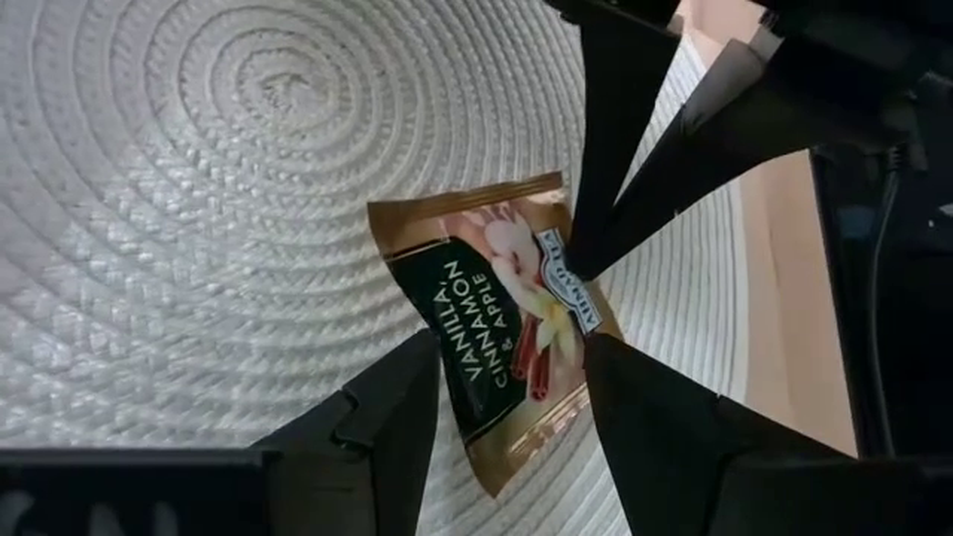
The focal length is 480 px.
Determine how far the end effector tips are from the tea packet at (492, 341).
2.0 centimetres

